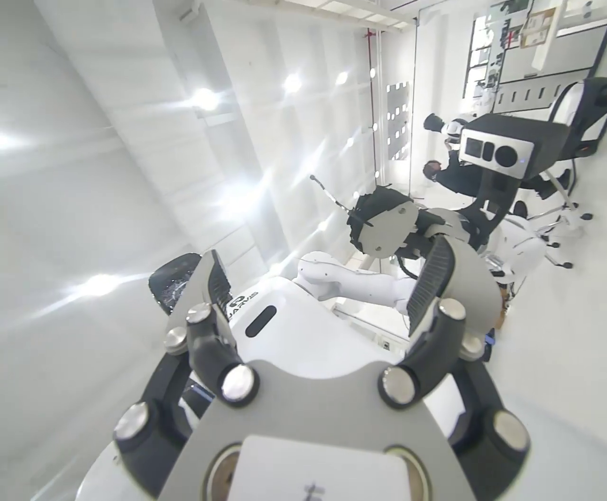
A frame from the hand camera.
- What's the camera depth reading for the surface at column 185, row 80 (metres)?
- Around 3.72 m.
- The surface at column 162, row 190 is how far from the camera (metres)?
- Around 3.82 m.
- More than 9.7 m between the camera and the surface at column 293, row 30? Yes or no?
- No.
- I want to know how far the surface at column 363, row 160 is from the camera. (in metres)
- Around 7.25 m.
